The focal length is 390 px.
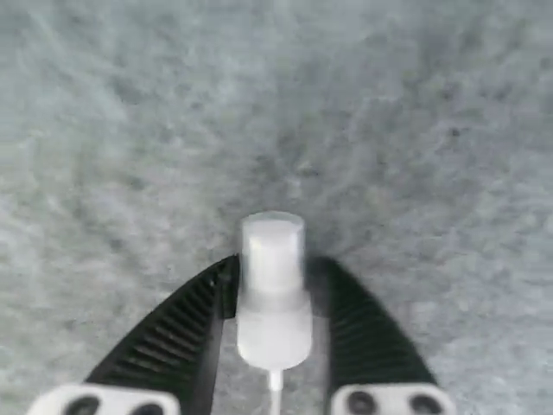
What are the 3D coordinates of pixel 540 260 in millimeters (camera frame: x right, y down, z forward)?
(81, 17, 124)

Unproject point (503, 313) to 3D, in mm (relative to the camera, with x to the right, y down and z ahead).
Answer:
(74, 35, 132)

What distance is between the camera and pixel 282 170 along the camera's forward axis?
11.2 centimetres

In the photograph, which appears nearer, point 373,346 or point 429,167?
point 373,346

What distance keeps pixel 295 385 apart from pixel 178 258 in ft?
0.22

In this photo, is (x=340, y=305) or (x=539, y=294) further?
(x=539, y=294)

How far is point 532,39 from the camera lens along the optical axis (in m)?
0.10

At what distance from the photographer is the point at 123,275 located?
4.97 inches

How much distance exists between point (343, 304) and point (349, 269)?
23 mm

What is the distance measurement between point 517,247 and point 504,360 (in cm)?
4.6

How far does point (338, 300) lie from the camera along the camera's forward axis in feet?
0.35

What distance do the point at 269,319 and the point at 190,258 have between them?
0.03m

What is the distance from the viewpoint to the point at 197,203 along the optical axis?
117 mm

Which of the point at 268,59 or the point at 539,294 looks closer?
the point at 268,59

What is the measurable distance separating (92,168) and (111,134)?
1.2cm

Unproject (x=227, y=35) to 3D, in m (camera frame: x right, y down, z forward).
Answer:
(-0.014, -0.044, 0.099)

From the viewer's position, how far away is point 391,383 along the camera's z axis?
81mm

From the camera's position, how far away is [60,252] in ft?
0.40

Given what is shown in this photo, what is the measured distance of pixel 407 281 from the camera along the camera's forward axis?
0.417 feet

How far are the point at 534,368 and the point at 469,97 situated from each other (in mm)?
104

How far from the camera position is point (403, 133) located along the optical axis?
0.355 feet
